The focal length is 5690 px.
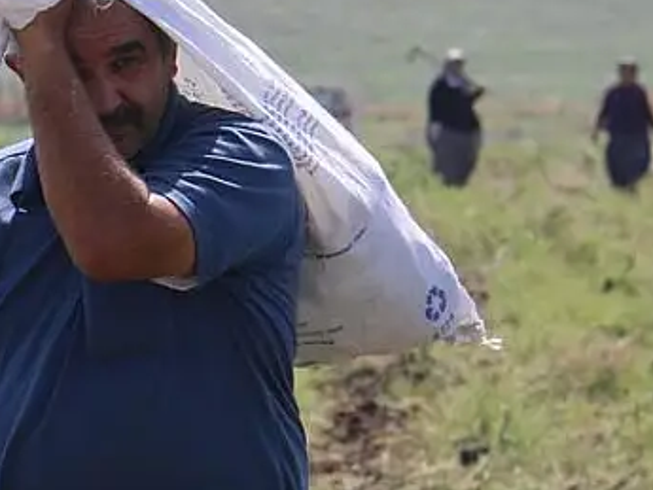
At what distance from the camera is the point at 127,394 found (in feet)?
24.7

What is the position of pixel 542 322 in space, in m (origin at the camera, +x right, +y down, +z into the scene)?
(1.06, 0.38, 28.07)

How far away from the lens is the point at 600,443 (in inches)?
838

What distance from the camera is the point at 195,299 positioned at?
7644 millimetres

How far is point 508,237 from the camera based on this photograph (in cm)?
3684

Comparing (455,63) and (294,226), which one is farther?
(455,63)

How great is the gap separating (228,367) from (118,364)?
164 millimetres

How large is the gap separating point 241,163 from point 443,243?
91.5ft

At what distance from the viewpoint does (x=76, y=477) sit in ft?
24.7

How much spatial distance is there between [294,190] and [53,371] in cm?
46

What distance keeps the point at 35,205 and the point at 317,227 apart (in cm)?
53

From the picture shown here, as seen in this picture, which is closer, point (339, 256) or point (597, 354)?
point (339, 256)

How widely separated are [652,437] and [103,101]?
527 inches

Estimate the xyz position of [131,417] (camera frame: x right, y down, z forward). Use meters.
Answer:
(-0.26, 0.23, 7.50)

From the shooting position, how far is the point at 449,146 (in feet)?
152

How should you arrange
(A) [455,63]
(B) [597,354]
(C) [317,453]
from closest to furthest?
(C) [317,453] < (B) [597,354] < (A) [455,63]

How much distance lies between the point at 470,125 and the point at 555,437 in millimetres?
25466

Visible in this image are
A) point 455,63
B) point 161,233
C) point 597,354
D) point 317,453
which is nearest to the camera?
point 161,233

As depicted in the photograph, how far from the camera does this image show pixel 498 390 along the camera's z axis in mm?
23129

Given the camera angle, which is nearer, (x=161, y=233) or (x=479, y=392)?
(x=161, y=233)

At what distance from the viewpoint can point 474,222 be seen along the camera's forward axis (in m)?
38.6

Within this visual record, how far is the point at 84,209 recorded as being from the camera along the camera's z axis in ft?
23.8

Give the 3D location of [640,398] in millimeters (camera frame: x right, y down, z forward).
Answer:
(1284, 627, 23342)
